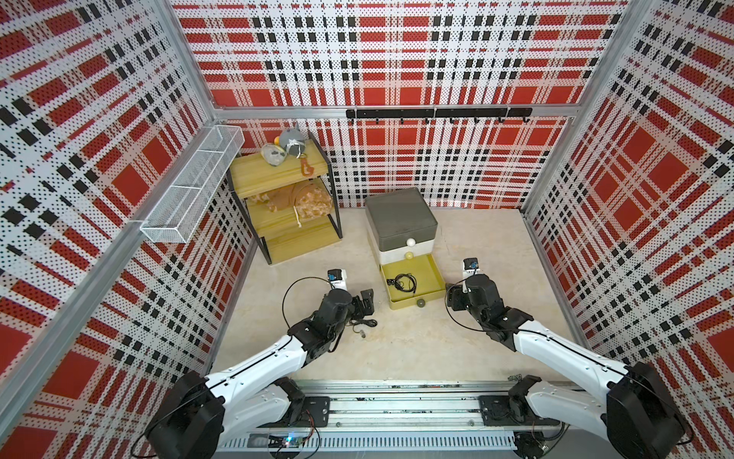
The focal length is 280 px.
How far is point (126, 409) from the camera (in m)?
0.613
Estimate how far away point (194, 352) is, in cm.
83.2
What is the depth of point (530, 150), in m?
1.058
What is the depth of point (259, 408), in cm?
55.9
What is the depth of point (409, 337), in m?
0.887
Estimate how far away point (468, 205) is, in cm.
127.1
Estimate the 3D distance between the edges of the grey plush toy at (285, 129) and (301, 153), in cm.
9.0
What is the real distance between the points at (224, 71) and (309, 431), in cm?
103.5
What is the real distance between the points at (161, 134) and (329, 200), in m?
0.472
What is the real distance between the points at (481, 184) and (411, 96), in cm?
50.5
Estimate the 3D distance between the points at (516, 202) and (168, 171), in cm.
126.4
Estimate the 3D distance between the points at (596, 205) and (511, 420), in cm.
67.8
